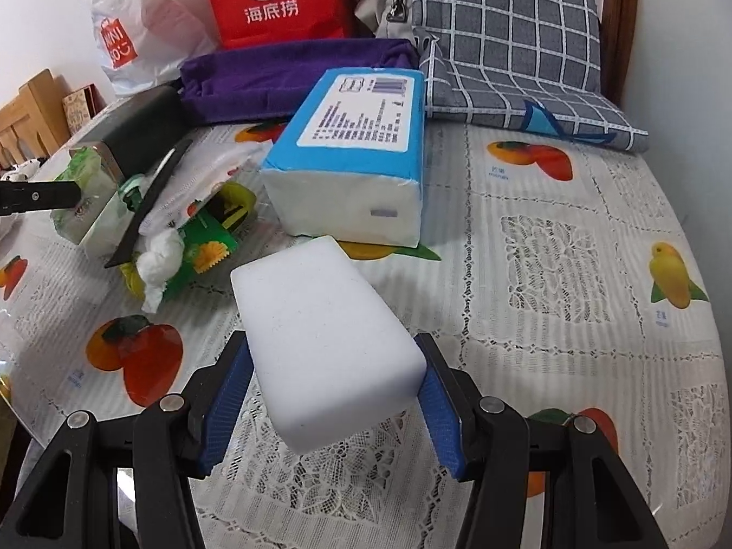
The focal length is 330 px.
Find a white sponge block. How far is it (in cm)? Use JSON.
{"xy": [325, 335], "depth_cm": 10.6}
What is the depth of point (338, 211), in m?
0.192
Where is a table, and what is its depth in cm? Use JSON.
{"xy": [569, 264], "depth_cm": 17.7}
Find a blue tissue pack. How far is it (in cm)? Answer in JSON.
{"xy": [352, 156], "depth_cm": 17.4}
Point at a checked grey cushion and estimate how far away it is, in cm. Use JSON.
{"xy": [504, 31], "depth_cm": 31.4}
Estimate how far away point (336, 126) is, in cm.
19.6
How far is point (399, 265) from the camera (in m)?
0.195
